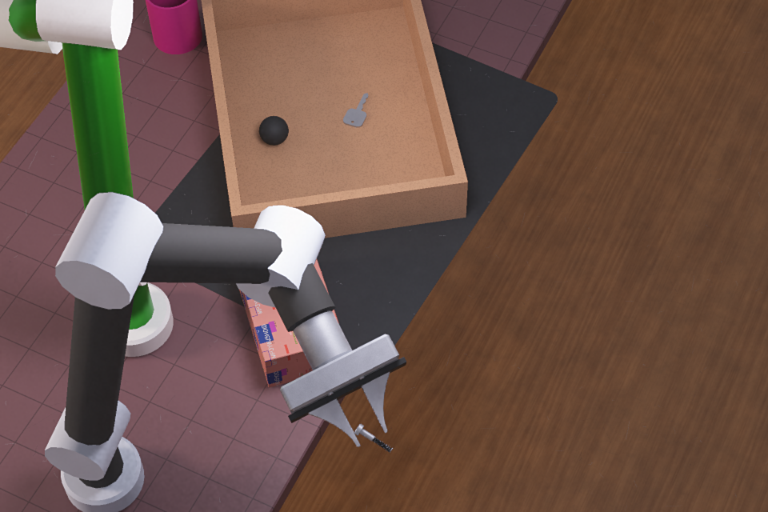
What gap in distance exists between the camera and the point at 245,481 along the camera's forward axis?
172.6cm

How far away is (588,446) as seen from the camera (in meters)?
2.505

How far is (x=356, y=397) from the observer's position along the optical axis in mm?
2565

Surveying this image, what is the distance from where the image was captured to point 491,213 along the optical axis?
2.787 metres

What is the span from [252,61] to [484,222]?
2.631ft

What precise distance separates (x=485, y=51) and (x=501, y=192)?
2.404ft

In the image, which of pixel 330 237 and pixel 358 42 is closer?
pixel 330 237

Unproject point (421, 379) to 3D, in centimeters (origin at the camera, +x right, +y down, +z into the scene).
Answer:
(6.5, 21.5, 258.3)

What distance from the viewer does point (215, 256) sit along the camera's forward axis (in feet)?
4.485

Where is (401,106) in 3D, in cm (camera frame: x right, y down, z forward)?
(2.4, -20.6, 204.6)

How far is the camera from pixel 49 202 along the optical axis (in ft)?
6.439

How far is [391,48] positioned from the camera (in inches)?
82.96

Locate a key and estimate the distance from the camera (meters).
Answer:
(356,114), 2.034 meters

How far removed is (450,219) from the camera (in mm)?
1937

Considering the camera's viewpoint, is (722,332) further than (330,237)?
Yes

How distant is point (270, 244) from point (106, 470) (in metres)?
0.369

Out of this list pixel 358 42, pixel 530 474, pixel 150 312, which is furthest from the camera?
pixel 530 474

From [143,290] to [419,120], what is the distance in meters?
0.483
